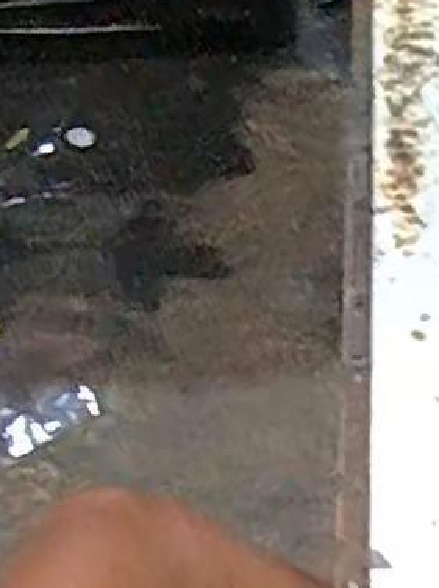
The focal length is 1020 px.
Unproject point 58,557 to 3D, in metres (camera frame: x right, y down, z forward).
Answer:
(-0.083, 0.134, 0.551)

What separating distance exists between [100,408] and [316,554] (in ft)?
1.469

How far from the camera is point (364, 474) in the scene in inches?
27.28

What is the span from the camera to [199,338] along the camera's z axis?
43.96 inches

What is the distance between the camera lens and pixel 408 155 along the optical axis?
34.75 inches

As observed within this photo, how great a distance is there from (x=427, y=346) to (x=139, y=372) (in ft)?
1.358

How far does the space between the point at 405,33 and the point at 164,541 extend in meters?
0.585

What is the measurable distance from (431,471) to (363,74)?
0.417 metres

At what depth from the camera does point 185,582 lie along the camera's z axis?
0.594 m

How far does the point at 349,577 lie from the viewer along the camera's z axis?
66.5cm

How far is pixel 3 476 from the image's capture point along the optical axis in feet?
3.489

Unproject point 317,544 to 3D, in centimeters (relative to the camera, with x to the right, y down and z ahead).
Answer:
(6.4, 15.9, 67.6)

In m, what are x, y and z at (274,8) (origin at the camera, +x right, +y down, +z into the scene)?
(0.083, -0.432, 1.506)

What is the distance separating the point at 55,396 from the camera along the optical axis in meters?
1.068

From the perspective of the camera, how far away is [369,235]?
0.832 meters

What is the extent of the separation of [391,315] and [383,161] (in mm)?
163

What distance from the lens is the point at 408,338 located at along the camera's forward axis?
772 millimetres
